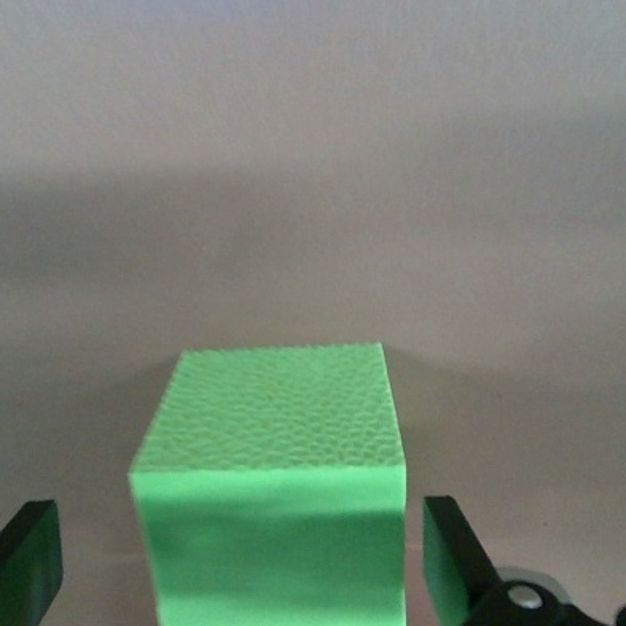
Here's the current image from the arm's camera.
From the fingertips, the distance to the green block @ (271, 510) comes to 3.4 cm.
